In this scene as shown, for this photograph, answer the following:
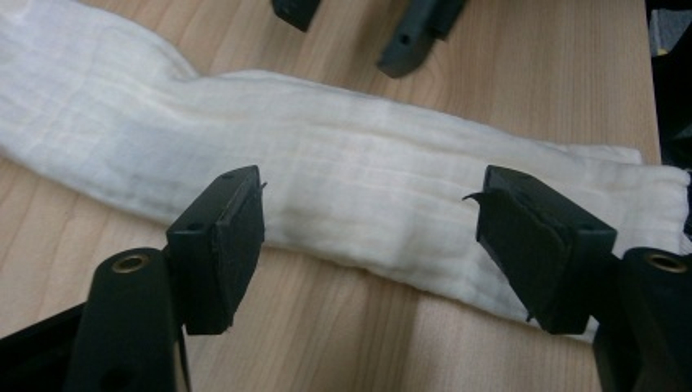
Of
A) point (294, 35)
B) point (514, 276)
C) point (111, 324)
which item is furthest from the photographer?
point (294, 35)

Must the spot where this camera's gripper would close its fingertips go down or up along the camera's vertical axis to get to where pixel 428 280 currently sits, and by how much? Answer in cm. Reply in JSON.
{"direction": "down", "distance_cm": 2.9}

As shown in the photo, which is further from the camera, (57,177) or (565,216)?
(57,177)

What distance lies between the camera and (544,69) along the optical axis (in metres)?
0.177

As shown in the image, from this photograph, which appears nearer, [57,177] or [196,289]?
[196,289]

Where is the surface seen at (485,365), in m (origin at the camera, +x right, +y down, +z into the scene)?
(0.049, 0.059, 0.123)

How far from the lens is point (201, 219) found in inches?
2.78

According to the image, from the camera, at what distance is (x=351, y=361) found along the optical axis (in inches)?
4.74

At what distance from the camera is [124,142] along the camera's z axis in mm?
133

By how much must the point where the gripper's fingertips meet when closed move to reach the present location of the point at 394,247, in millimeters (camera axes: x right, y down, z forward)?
(8, 17, 17)

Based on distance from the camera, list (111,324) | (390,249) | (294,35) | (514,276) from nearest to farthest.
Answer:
(111,324), (514,276), (390,249), (294,35)

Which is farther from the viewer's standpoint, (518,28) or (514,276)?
(518,28)

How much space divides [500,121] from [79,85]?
7.03 inches

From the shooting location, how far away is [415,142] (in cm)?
13.7

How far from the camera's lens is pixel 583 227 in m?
0.066

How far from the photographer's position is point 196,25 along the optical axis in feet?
0.563

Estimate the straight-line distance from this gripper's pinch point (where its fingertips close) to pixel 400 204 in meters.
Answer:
0.023

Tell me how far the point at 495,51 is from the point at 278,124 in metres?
0.119

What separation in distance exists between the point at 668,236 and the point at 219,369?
0.554ft

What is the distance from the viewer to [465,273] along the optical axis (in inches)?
5.18

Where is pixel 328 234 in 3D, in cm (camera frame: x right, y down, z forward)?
(-0.6, 1.4, 13.0)

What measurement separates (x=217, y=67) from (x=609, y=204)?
17.6 centimetres

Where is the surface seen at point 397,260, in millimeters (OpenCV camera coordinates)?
(19, 23, 128)

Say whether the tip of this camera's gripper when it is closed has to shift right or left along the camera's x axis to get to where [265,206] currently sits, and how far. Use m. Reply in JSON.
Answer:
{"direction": "left", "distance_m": 0.040}

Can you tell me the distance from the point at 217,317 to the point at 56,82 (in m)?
0.132

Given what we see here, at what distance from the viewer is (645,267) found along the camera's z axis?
2.44 inches
